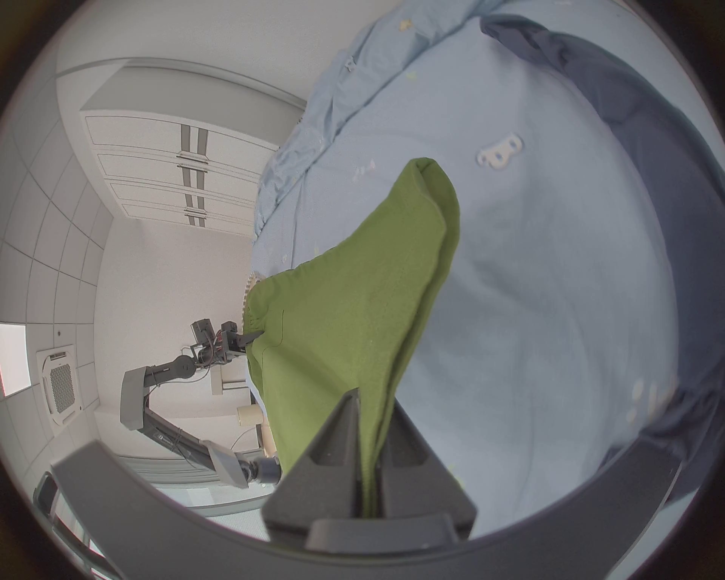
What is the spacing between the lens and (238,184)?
4.269 feet

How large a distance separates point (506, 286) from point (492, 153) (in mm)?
138

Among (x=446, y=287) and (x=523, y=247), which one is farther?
(x=446, y=287)

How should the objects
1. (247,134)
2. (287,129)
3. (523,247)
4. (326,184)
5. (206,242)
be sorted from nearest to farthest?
(523,247), (326,184), (247,134), (287,129), (206,242)

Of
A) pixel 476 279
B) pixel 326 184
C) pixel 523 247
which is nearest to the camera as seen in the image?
pixel 523 247

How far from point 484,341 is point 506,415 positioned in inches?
2.71

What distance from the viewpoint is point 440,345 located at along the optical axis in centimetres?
18.6

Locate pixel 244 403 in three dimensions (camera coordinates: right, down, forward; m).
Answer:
(-2.082, 2.011, 2.885)

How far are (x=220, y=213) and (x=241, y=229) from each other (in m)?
0.40

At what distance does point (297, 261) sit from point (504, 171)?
1.570ft

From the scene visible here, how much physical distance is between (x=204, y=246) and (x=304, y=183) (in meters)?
2.51

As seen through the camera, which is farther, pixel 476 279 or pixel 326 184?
pixel 326 184

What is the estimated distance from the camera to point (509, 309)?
0.14 m

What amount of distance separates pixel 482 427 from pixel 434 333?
0.10m

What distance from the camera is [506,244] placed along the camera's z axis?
0.474 ft

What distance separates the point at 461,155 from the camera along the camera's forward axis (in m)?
0.18

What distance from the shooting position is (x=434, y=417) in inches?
6.94

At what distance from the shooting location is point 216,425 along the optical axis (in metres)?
2.51

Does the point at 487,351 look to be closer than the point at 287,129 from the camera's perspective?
Yes

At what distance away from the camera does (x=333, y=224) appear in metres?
0.38

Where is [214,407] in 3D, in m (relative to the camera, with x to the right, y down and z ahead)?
(-2.492, 1.981, 2.528)

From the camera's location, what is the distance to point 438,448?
0.17m

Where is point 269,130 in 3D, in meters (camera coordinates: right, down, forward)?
(-0.587, -1.021, 0.961)
